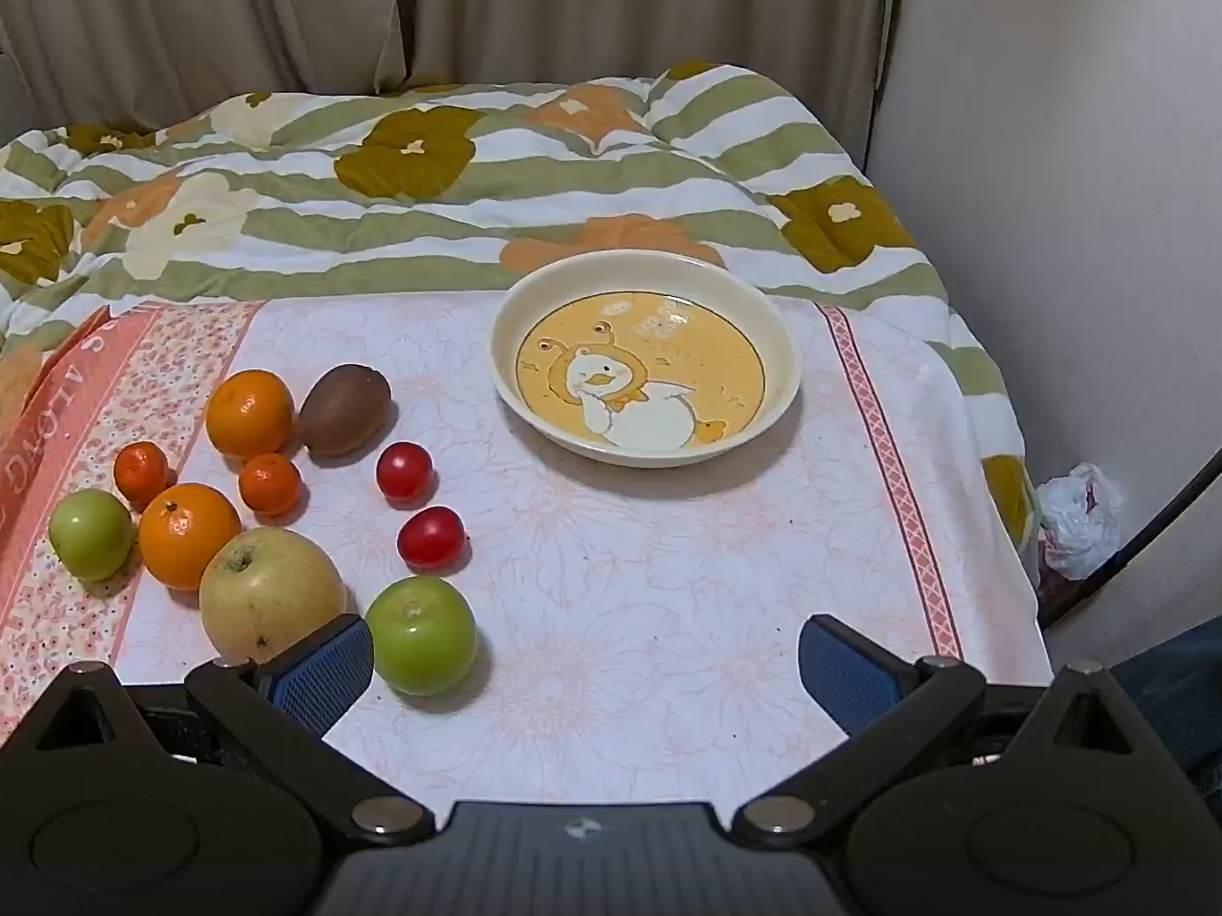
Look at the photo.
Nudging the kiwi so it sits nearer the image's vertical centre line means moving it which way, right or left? right
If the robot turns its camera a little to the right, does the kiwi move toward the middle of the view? no
